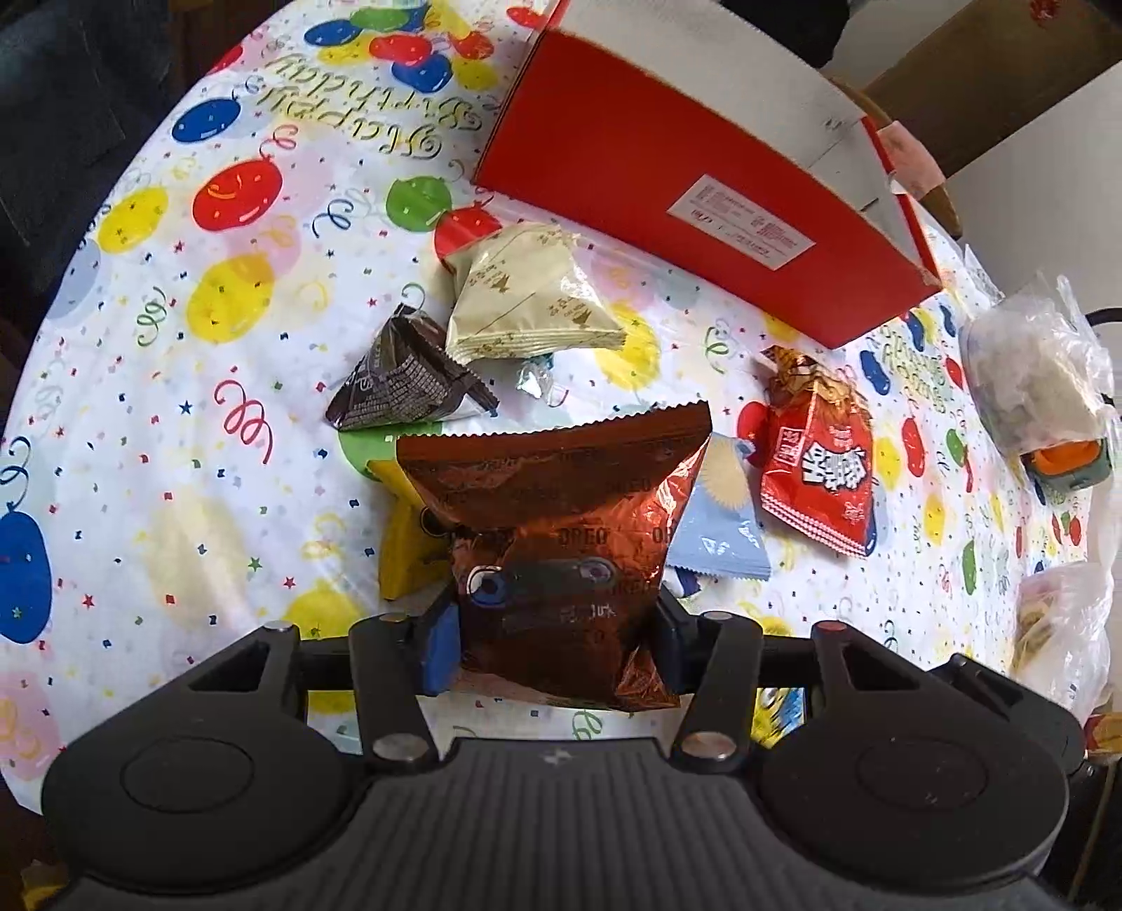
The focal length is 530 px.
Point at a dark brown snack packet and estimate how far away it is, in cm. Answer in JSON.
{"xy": [562, 520], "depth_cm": 12.5}
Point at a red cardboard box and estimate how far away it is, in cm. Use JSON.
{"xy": [660, 125], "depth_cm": 19.9}
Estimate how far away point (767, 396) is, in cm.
30.1
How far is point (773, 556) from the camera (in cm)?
26.8
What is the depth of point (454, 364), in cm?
19.1
